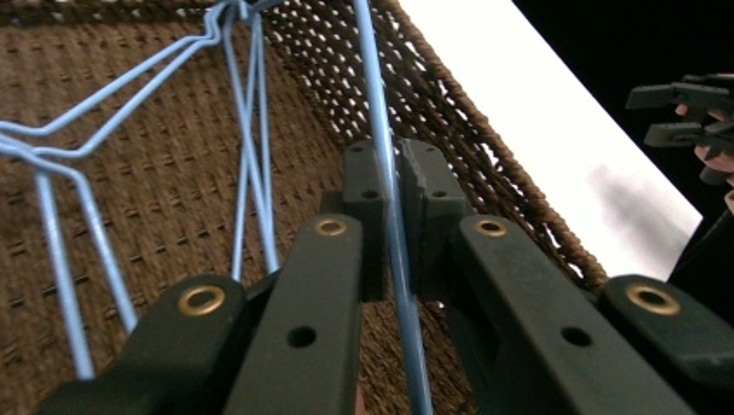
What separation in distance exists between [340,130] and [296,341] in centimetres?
25.4

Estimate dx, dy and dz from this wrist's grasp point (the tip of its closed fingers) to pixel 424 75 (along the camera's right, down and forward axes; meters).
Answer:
(0.029, -0.072, 0.110)

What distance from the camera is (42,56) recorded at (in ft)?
0.75

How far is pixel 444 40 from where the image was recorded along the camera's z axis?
482 mm

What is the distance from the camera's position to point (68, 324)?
17.4 centimetres

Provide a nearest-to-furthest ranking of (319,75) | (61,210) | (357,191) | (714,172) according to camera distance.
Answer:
(357,191)
(61,210)
(319,75)
(714,172)

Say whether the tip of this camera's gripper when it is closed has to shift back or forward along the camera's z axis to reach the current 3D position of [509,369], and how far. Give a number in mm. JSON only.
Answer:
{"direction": "back", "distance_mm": 47}

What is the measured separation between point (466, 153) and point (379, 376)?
0.466 feet

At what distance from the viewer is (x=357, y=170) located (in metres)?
0.10

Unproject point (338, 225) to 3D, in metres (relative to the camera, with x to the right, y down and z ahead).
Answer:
(-0.006, 0.004, 0.081)

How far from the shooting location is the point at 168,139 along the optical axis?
9.47 inches

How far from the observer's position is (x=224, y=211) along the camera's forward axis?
234 mm

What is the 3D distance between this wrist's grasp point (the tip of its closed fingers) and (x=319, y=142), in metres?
0.20

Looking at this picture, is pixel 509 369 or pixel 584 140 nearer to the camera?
pixel 509 369

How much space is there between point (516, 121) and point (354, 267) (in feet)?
1.50

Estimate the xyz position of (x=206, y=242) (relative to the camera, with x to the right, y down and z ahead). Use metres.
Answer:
(-0.094, 0.021, 0.221)

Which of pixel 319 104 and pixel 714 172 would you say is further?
pixel 714 172

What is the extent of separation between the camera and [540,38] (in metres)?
0.65

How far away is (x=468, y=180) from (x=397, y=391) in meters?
0.13

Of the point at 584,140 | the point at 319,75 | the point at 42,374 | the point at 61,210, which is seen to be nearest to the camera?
the point at 42,374

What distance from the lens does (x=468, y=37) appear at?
0.52 metres

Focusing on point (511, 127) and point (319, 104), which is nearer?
point (319, 104)

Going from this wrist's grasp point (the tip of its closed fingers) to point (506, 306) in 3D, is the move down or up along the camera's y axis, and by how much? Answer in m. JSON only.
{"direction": "down", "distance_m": 0.021}

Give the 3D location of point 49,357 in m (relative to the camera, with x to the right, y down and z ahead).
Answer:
(-0.142, 0.067, 0.166)

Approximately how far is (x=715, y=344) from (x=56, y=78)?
1.020ft

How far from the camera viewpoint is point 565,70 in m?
0.63
